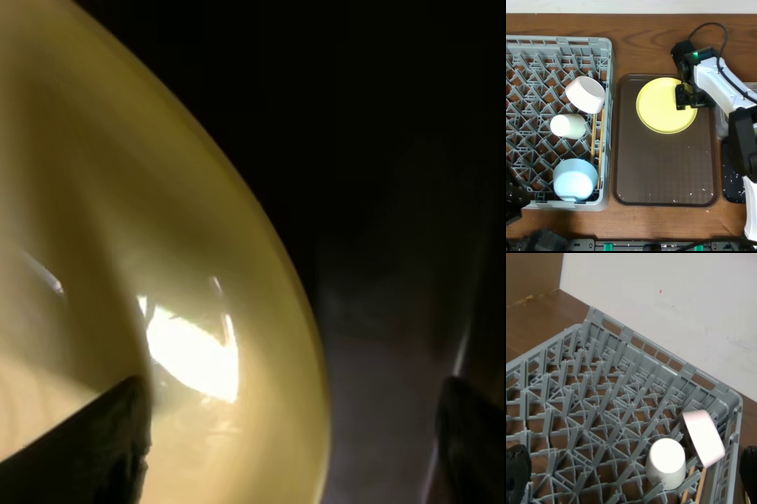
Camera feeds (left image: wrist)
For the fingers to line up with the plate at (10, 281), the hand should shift 5 centimetres to the left.
